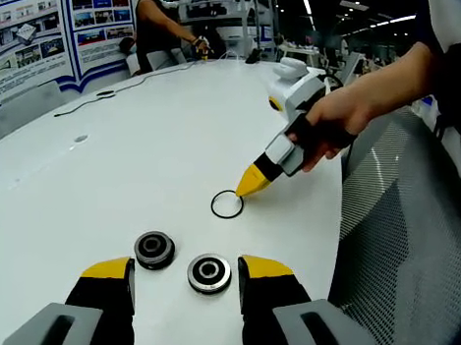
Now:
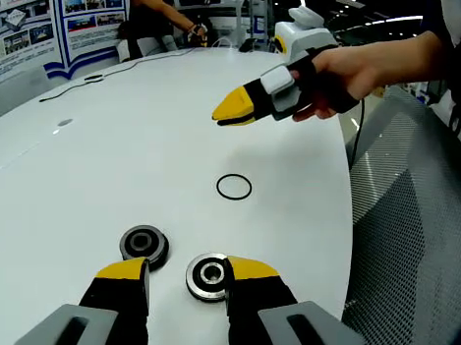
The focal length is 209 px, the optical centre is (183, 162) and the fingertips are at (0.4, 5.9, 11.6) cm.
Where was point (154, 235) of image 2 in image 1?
[163, 239]
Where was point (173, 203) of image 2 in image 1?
[179, 213]
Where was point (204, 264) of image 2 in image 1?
[202, 263]
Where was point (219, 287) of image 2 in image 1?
[215, 281]
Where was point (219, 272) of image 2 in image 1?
[214, 269]
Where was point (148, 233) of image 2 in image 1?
[158, 237]
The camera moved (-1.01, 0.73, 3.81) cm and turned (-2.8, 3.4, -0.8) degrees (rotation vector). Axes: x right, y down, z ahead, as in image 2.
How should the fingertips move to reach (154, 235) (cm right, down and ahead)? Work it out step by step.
Same point in image 1: (163, 239)
Lens distortion: small
Without the rotation = (163, 239) rotated by (2.8, -3.4, 0.8) degrees = (150, 228)
Disparity in y = 228 - 235 = -7 px, too small to triangulate
Estimated depth ≈ 18.1 cm
Right of the camera ≈ -2.6 cm
Down from the camera ≈ 6.6 cm
Offset = (right, down, depth) - fingertips = (-2.6, 6.6, 18.1) - (0.4, 5.9, 11.6) = (-3.0, 0.7, 6.5) cm
Between the fingers? no
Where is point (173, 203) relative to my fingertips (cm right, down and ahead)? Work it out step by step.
Same point in image 1: (179, 213)
Lens distortion: small
Without the rotation = (179, 213) rotated by (2.8, -3.4, 0.8) degrees = (166, 202)
Disparity in x = 166 - 173 = -7 px, too small to triangulate
Estimated depth ≈ 23.5 cm
Right of the camera = (x - centre x) · depth / focal length = (173 - 183) · 23.5 / 209 = -1.1 cm
Down from the camera = (y - centre y) · depth / focal length = (203 - 162) · 23.5 / 209 = 4.6 cm
Offset = (right, down, depth) - fingertips = (-1.1, 4.6, 23.5) - (0.4, 5.9, 11.6) = (-1.5, -1.3, 11.9) cm
Between the fingers? no
